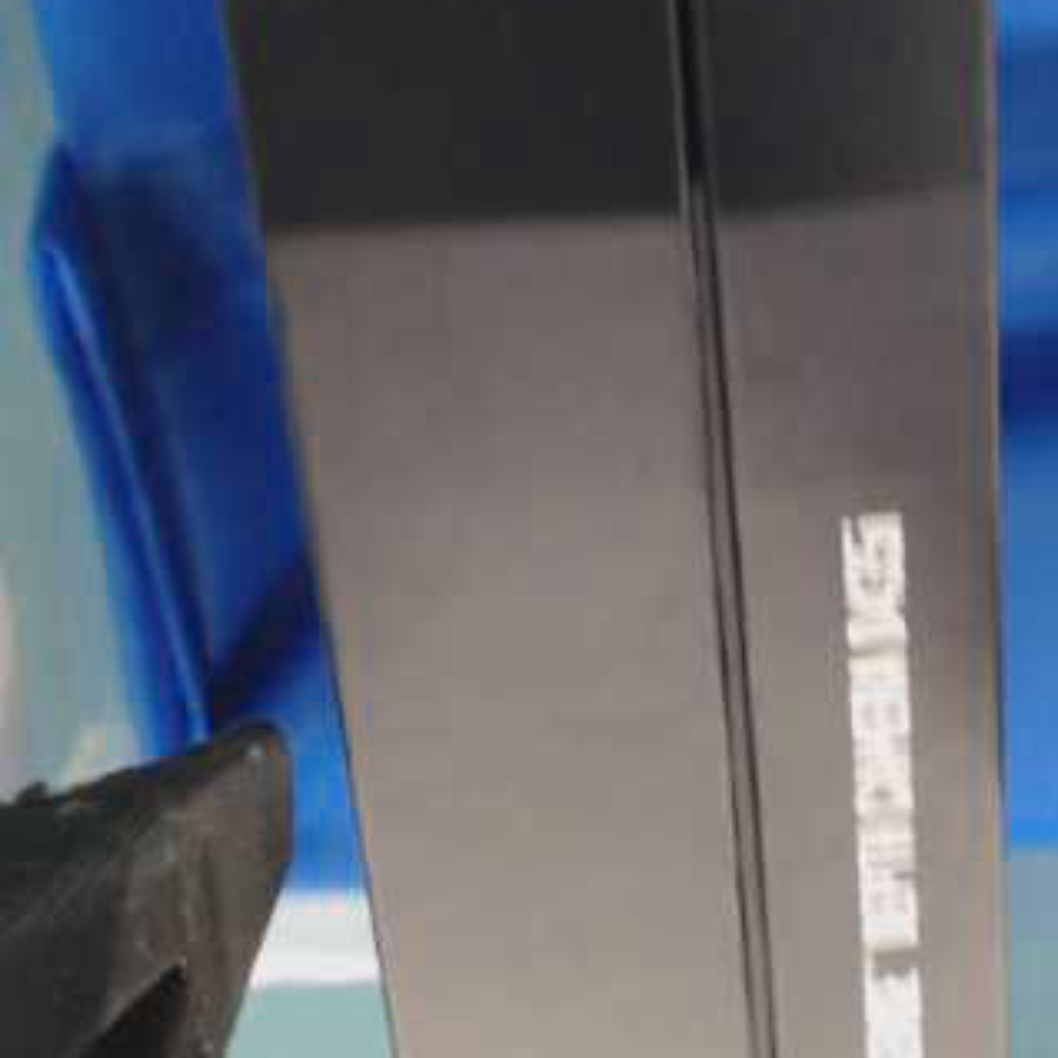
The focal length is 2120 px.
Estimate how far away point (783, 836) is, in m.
0.172
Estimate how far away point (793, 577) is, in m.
0.162
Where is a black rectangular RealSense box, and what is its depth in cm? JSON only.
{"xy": [630, 184], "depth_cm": 14.9}
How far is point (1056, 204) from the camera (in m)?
0.239
